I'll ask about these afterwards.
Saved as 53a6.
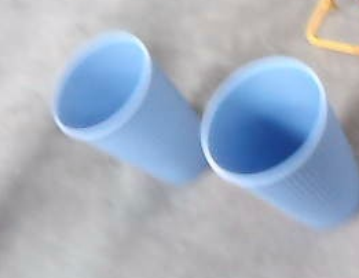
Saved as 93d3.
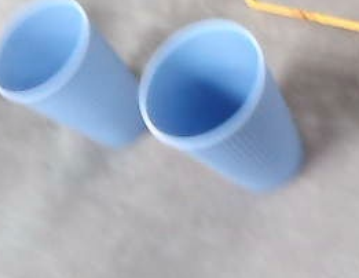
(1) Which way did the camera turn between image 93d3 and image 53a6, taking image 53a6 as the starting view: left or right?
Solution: right
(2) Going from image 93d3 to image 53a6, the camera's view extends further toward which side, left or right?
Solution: left
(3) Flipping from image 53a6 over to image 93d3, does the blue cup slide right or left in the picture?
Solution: left
